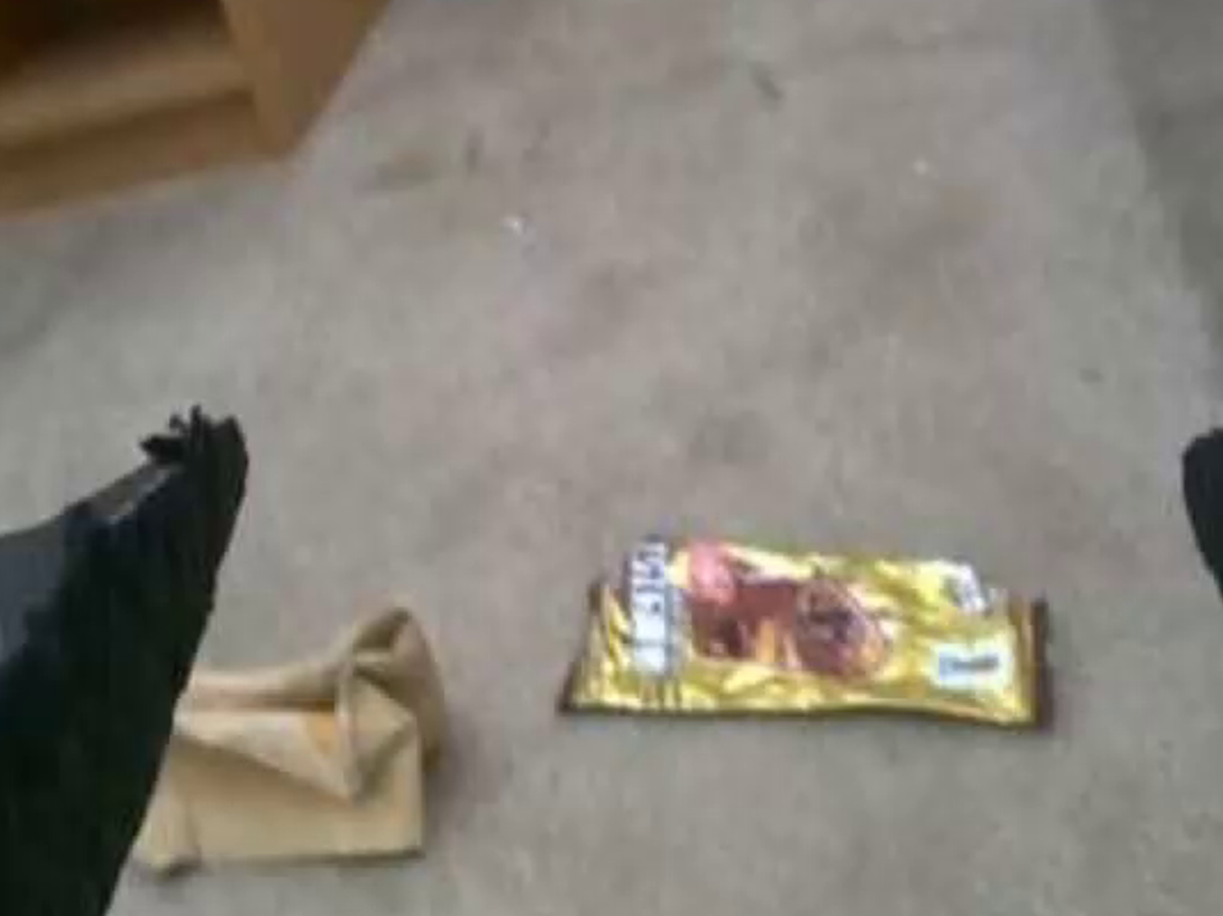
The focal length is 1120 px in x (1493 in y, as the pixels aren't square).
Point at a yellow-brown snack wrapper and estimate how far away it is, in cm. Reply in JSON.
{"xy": [713, 628], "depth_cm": 50.3}
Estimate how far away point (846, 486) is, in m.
0.552
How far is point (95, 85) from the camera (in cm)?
105.3
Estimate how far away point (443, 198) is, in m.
0.871
